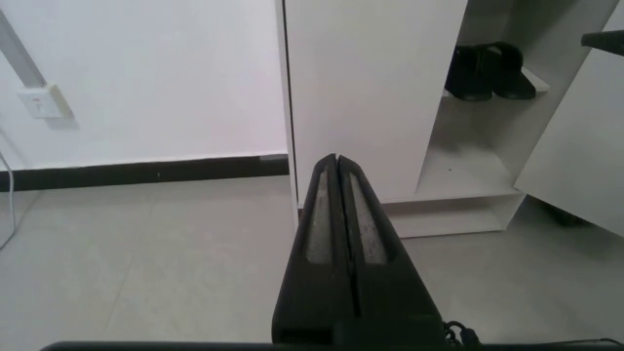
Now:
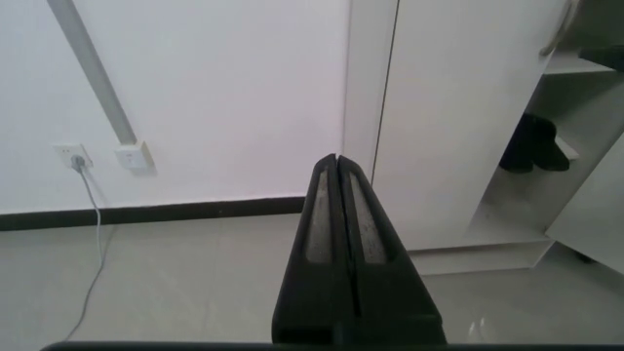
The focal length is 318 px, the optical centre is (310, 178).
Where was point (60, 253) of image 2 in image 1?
out of view
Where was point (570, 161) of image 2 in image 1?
[539, 92]
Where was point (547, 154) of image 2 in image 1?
[509, 81]
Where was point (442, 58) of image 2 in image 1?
out of view
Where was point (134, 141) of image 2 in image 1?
[42, 84]
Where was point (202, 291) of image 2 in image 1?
[120, 256]
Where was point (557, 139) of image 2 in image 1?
[523, 70]
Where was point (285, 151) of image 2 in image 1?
[219, 99]
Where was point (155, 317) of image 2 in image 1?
[61, 284]
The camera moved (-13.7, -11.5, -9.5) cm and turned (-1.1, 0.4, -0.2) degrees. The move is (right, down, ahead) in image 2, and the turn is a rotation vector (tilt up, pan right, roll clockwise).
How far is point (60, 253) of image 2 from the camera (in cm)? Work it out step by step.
Match in image 1: out of view, so can't triangulate
Estimated depth: about 79.5 cm
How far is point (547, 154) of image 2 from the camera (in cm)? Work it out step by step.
Match in image 1: (509, 81)
Lens distortion: small
Without the rotation = (509, 81) rotated by (1.1, -0.4, 0.2) degrees = (507, 75)
Parallax in y = 75 - 154 = -79 px
Pixels from centre = 75 - 178 = -103 px
Depth = (focal length * move down - pixels from centre * move ahead) / parallax = (318 * (-11.5) - (-103) * (-9.5)) / (-79) = (-3657 - 978.5) / (-79) = -4635.5 / (-79) = 58.7 cm
